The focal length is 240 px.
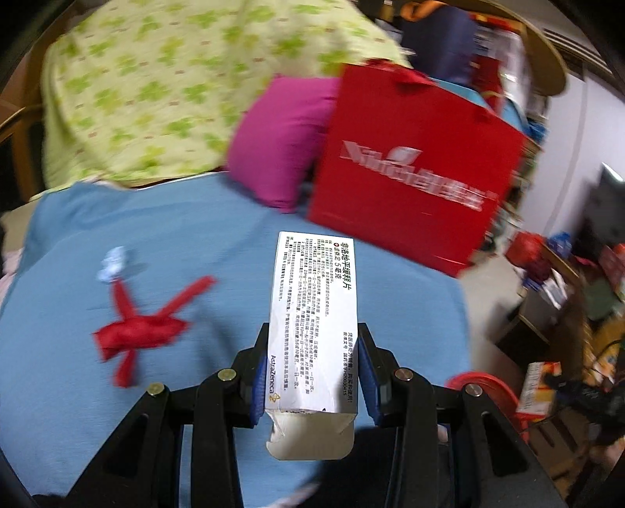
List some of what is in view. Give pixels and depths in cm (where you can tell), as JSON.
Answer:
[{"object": "blue blanket", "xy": [117, 410]}, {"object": "red ribbon", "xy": [137, 332], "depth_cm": 21.6}, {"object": "white medicine box", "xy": [315, 317], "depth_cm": 10.6}, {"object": "green-patterned quilt", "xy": [156, 90], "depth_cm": 59.7}, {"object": "red paper bag", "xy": [414, 172], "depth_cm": 33.4}, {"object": "pink pillow", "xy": [281, 141], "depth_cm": 46.6}]

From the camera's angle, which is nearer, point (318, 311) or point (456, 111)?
point (318, 311)

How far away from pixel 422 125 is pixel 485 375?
1.483 feet

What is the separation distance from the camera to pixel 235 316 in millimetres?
289

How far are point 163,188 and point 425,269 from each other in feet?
2.371

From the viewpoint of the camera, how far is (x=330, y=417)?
8.9 cm

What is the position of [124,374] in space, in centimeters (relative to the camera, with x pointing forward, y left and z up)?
(18.9, 21.0, -11.9)

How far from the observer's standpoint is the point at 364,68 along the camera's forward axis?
266 mm

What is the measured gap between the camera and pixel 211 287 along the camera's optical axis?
0.318 meters

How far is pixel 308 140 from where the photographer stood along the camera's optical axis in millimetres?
460

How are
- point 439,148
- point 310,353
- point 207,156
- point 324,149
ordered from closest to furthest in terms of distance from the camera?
point 310,353 < point 439,148 < point 324,149 < point 207,156

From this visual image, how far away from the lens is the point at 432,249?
1.376ft

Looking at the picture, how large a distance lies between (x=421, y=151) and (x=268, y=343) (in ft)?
1.153

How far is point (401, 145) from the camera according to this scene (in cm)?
31.7

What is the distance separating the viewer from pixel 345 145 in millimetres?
368

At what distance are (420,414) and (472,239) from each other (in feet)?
1.429

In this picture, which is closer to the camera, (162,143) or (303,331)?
(303,331)

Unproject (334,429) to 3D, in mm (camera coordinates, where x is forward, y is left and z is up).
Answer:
(88, -10, -70)
